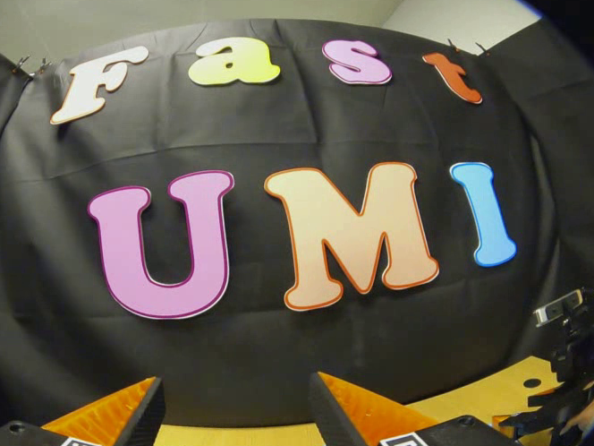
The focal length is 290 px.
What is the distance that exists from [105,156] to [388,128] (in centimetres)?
63.8

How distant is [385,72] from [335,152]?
36.9cm

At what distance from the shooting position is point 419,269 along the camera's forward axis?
0.516m

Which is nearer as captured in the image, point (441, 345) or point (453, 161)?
point (441, 345)

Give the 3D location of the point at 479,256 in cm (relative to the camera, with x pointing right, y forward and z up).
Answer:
(40.2, 52.8, -6.4)

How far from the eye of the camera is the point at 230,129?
0.559m

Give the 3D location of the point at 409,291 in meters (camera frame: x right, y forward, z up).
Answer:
(0.221, 0.507, -0.139)

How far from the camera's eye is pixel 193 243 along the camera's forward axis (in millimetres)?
481

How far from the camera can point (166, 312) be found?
0.449m

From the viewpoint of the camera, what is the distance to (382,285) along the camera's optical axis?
503 mm

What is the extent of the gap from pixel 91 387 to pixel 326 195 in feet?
2.243

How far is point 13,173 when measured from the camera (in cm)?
45.8

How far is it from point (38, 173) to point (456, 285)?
99.8cm

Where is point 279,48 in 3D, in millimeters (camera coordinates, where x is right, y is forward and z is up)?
(-14, 654, 547)

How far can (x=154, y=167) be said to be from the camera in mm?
516

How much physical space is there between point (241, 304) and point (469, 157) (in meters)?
0.652

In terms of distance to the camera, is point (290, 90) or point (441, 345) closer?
point (441, 345)

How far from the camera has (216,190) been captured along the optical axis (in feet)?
1.640

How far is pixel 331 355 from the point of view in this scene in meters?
0.475

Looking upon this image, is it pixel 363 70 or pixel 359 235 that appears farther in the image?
pixel 363 70

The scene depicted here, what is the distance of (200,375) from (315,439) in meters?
0.273
